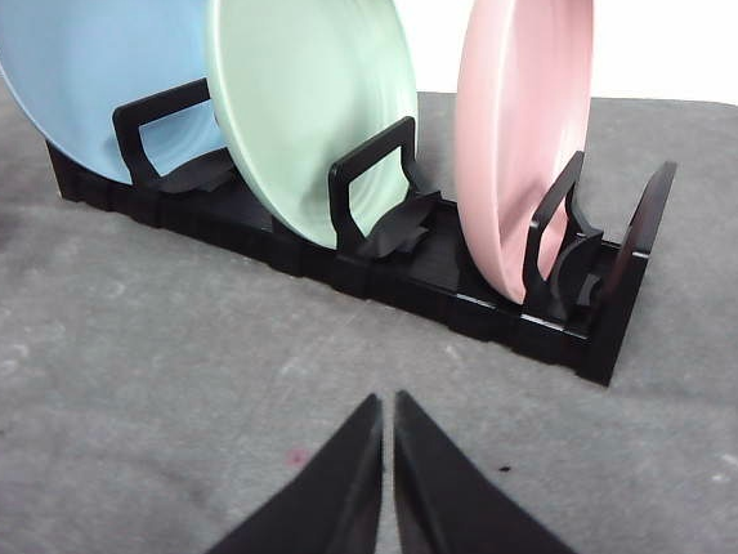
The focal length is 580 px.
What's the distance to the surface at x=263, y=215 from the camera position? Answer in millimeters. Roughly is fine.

406

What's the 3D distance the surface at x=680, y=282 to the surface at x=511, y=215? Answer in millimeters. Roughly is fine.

132

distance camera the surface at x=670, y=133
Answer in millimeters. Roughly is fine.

592

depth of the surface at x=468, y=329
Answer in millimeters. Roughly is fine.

320

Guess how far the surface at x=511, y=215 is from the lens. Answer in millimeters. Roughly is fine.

329

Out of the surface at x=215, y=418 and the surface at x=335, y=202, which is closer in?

surface at x=215, y=418

